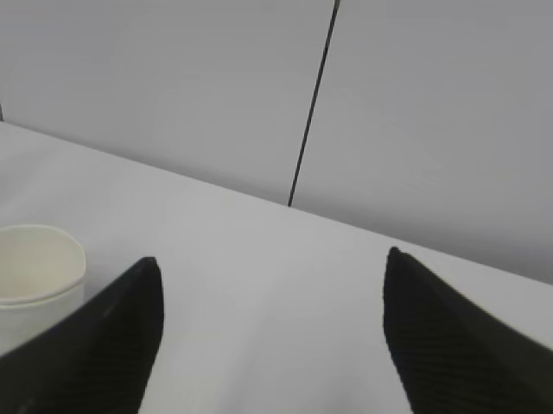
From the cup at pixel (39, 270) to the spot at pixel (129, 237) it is 128 mm.
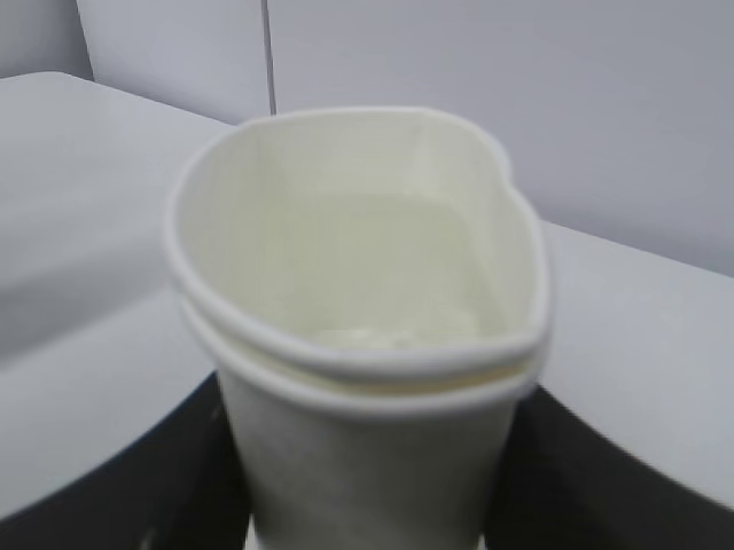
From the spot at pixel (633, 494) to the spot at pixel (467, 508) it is 31 mm.
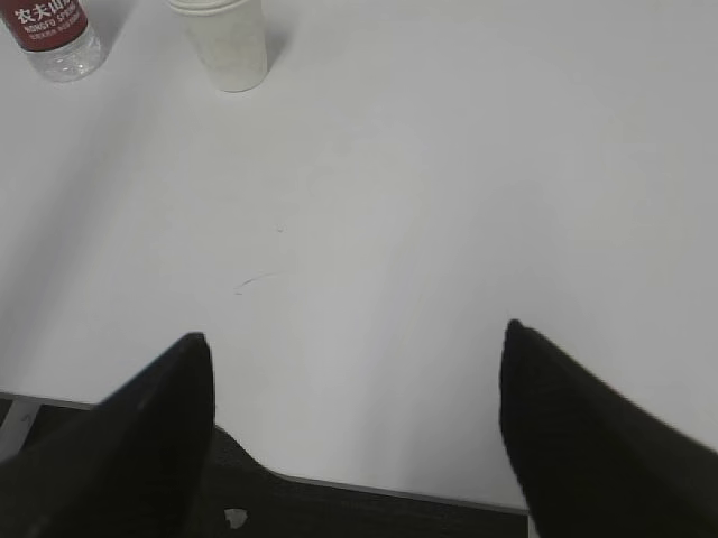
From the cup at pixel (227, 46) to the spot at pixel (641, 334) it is 371 mm.
